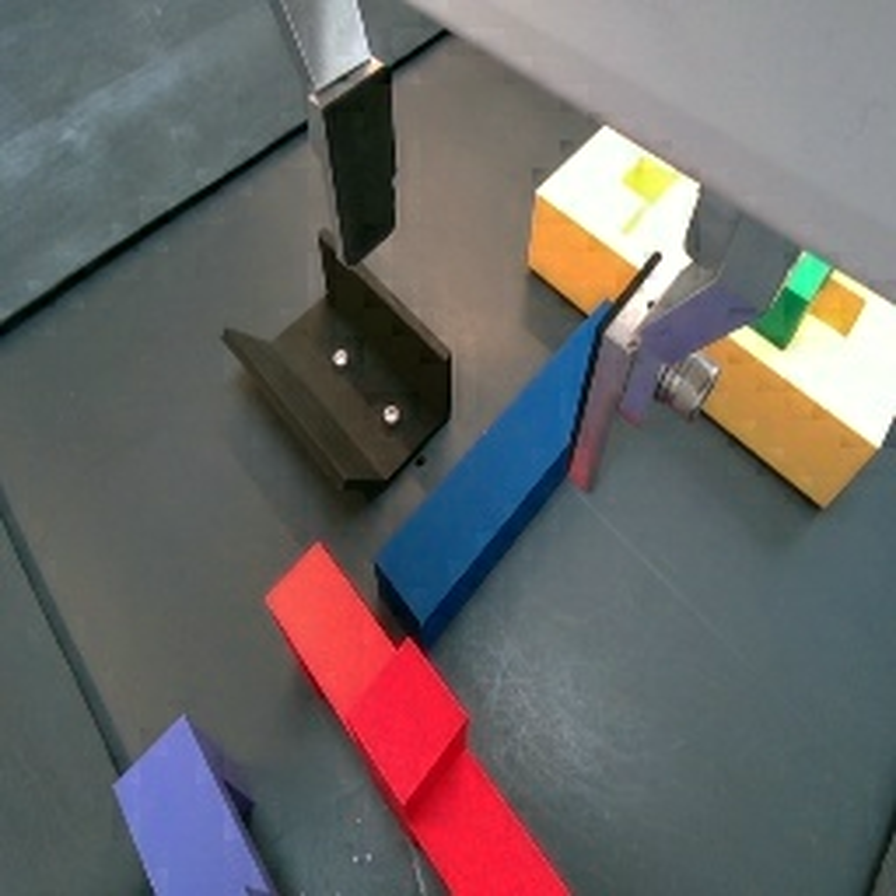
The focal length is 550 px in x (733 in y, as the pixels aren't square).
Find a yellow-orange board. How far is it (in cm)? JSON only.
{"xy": [593, 232], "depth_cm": 35.3}
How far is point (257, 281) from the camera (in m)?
0.410
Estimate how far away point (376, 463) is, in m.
0.334
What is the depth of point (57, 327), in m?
0.392
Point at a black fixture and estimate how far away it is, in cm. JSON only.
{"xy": [344, 386], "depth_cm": 36.0}
